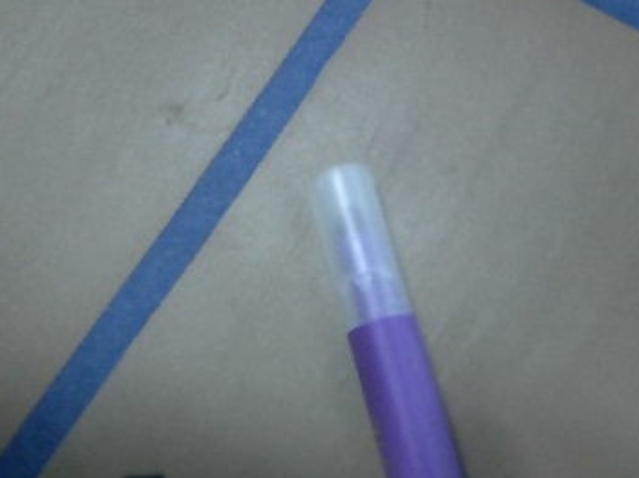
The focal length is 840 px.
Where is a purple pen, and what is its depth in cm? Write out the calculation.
Location: (422, 462)
Edges: (367, 403), (437, 383)
Apparent size = sqrt((437 - 367)**2 + (403 - 383)**2) = 73 px
Physical size ~ 1.6 cm
Depth = focal length * physical size / apparent size = 840 * 1.6 / 73 = 18.4 cm
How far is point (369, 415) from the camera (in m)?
0.182
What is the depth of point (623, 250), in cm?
19.1
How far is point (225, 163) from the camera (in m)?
0.203
